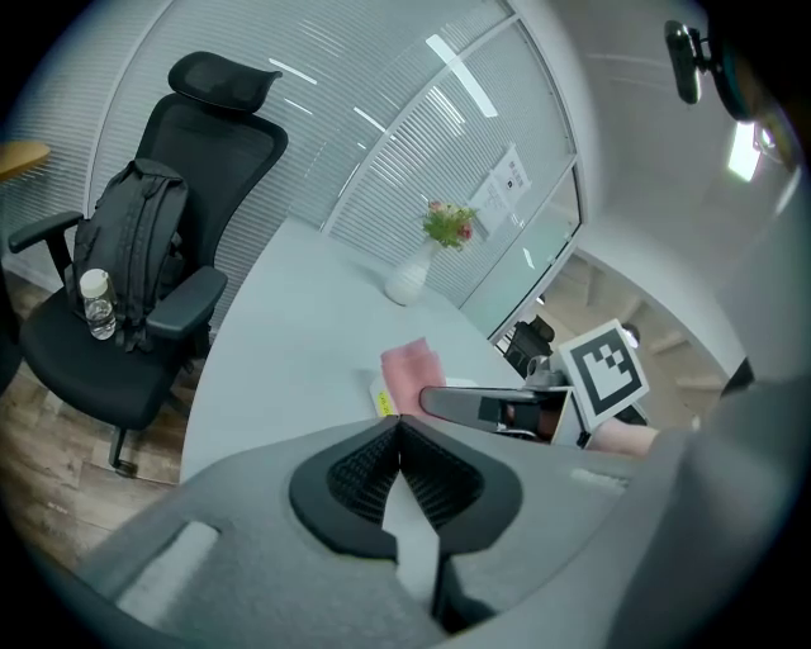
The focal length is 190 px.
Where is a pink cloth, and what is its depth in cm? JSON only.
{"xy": [412, 368], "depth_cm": 19.8}
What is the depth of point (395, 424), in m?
0.10
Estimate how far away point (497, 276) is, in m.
1.45
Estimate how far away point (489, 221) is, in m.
1.05
